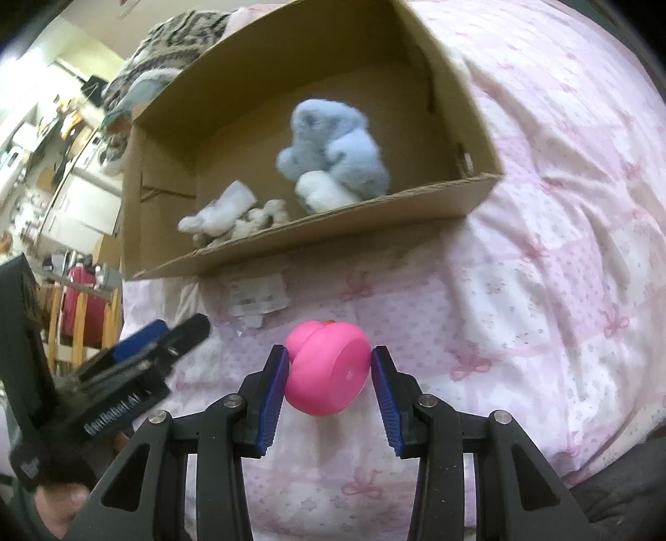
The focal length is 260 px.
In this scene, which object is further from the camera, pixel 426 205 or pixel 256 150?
pixel 256 150

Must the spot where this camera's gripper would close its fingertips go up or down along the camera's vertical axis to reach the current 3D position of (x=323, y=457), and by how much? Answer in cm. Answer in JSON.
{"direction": "down", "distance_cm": 7.3}

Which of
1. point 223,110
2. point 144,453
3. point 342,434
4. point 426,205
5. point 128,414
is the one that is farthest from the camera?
point 223,110

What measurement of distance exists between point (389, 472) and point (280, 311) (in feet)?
0.461

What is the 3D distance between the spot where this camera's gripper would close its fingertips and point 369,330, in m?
0.044

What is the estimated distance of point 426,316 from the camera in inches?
5.91

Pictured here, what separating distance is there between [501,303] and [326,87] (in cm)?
24.4

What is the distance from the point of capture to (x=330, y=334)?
10.9 cm

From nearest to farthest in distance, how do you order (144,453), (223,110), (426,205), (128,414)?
(144,453), (128,414), (426,205), (223,110)

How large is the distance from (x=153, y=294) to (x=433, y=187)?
322mm

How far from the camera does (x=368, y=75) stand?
0.180 m

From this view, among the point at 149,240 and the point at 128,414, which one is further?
the point at 149,240

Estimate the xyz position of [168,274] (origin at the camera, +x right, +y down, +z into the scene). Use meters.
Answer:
(-0.147, -0.013, 0.198)

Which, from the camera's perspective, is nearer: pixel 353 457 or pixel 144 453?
pixel 144 453

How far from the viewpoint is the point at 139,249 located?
0.646 feet

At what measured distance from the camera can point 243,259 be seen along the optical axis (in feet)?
0.669

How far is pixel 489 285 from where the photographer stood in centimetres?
13.4

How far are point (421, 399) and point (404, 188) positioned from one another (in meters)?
0.156

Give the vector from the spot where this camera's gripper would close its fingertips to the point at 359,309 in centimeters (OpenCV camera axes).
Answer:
(1.8, -2.2, 4.3)

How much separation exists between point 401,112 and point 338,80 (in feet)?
0.260

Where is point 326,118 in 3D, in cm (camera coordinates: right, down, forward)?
(-0.3, -9.9, 12.6)

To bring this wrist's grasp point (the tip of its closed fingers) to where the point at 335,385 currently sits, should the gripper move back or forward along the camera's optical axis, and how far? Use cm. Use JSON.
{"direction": "back", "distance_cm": 2.7}

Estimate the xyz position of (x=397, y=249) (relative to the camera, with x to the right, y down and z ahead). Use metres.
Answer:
(0.046, -0.027, 0.172)

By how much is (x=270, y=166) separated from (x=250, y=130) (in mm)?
64

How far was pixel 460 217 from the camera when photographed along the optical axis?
16.1 centimetres

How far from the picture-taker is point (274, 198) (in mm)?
225

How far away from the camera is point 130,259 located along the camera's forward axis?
0.611ft
